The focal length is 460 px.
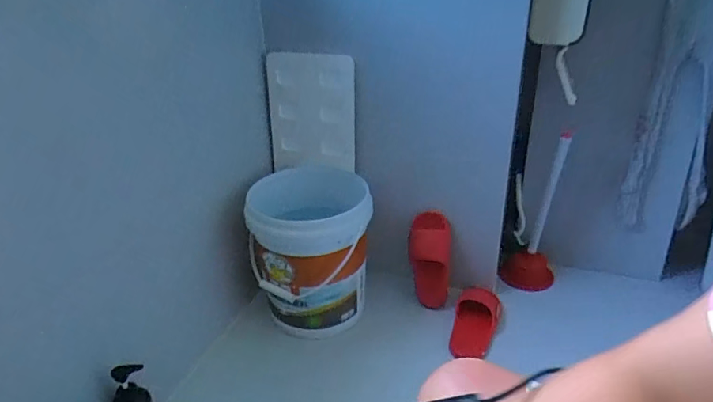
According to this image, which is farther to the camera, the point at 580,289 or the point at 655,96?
the point at 580,289

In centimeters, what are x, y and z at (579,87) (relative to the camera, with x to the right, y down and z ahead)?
(54.9, -27.9, 113.7)

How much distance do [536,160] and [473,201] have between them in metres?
0.323

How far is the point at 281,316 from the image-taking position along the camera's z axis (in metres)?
1.181

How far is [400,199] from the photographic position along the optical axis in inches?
46.85

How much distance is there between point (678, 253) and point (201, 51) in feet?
4.652

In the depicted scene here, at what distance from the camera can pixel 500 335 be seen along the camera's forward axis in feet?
3.998

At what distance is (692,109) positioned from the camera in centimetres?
122.2

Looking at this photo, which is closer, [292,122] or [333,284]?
[333,284]

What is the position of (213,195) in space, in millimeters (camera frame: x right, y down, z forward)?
(-397, -16, 1287)

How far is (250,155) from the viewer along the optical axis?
1255 mm

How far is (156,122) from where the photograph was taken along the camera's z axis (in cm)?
116.0

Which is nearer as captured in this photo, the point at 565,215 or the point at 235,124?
the point at 235,124

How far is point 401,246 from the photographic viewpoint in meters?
1.287

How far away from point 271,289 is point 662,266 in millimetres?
1107

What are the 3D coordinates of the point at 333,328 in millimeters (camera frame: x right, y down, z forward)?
(-59, 333, 1214)

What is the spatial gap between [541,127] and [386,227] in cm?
59.8

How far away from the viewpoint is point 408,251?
124.4 centimetres

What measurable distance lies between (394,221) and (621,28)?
0.726 m

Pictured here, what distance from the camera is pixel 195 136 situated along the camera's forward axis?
1188mm

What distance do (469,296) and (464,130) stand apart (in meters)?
0.451
